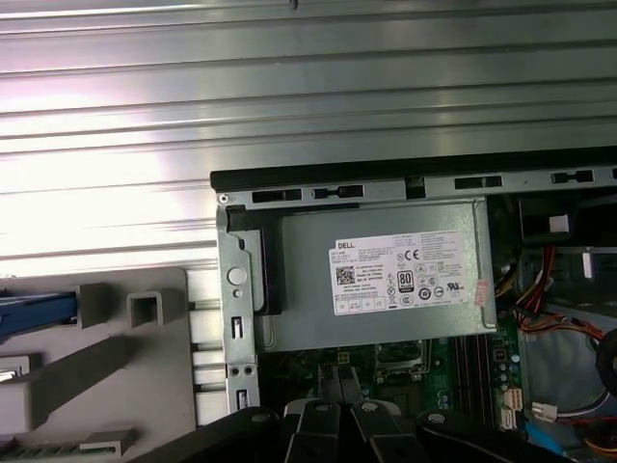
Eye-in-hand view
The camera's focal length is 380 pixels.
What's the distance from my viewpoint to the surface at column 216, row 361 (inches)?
14.6 in

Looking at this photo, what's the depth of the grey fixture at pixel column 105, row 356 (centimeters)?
32.9 cm

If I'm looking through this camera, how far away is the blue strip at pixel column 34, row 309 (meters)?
0.277 m

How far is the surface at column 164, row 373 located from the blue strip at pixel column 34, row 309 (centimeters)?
13.3 cm

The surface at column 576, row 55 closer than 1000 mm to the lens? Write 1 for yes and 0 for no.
1

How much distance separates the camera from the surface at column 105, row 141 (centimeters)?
37.6 cm

